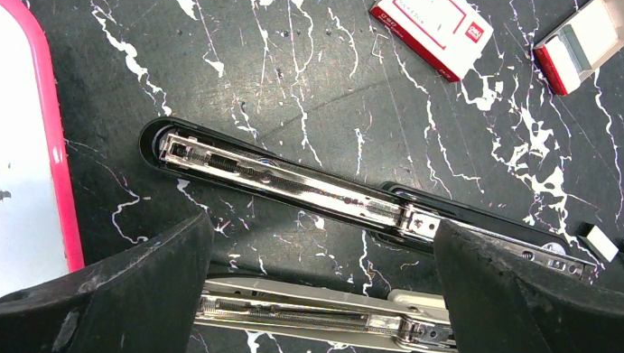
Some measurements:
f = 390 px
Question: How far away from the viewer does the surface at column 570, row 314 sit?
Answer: About 2.5in from the camera.

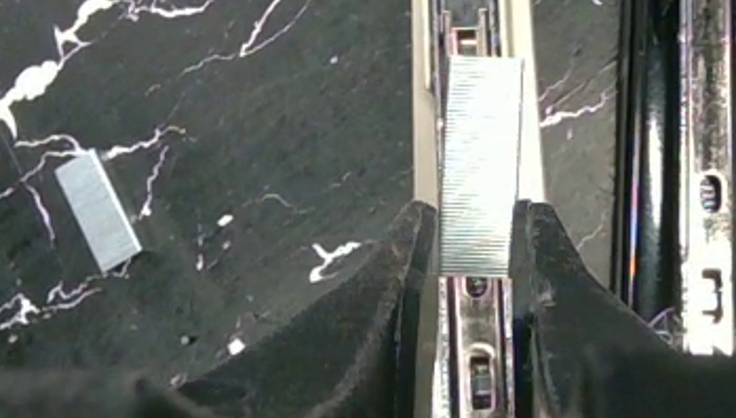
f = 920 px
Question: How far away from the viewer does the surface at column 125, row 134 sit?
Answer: About 10.6in from the camera.

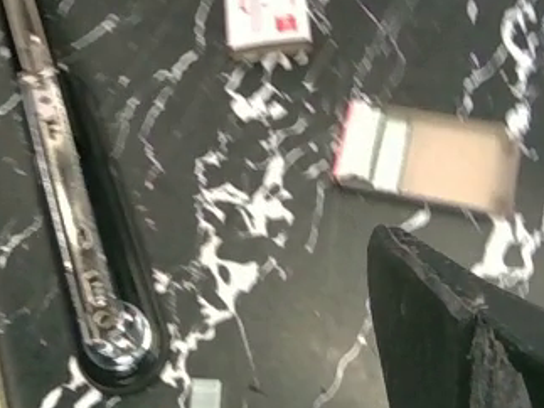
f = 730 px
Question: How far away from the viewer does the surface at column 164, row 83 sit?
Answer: About 14.1in from the camera.

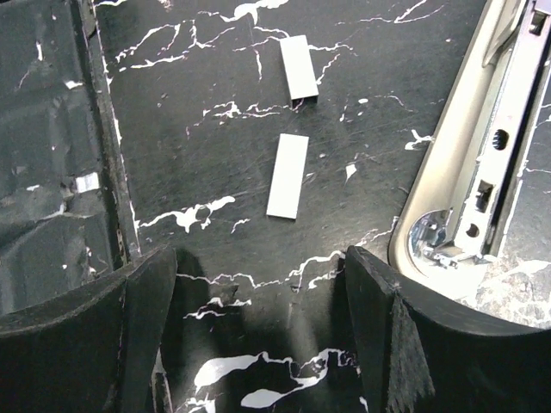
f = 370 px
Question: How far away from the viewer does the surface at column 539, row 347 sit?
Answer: About 1.8in from the camera.

